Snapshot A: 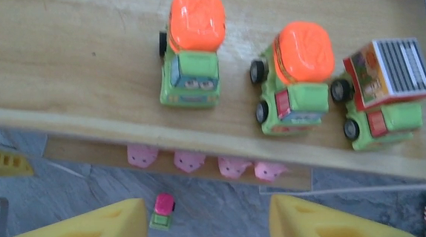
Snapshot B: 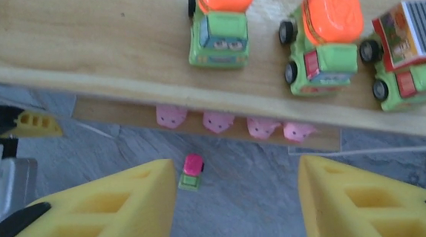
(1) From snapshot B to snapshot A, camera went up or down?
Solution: up
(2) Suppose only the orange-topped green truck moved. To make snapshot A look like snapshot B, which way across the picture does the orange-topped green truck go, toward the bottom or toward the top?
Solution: toward the top
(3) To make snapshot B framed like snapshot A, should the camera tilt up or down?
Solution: up
